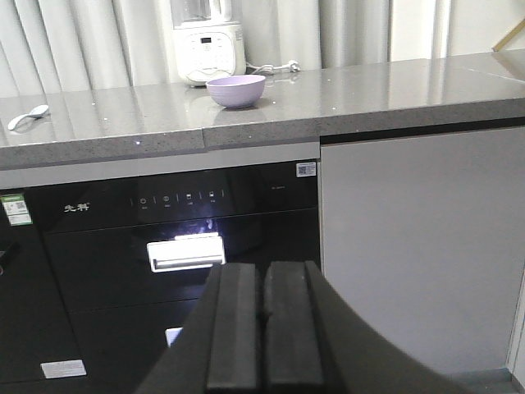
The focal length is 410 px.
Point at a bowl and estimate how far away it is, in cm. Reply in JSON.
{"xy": [238, 90], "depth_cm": 85.9}
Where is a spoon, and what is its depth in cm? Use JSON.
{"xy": [38, 111], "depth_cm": 100.7}
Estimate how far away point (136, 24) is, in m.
1.308
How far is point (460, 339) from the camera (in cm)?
102.7
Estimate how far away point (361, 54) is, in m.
1.399
